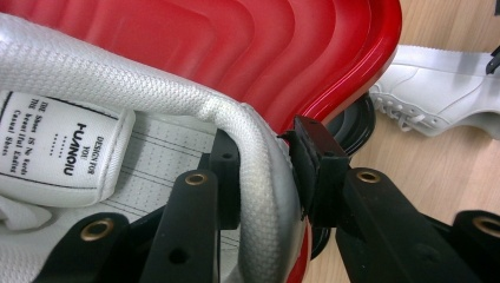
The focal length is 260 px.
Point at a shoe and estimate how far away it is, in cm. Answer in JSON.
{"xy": [434, 91], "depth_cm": 34.8}
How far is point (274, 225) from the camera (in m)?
0.08
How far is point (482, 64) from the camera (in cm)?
33.3
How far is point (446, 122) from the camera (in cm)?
35.1
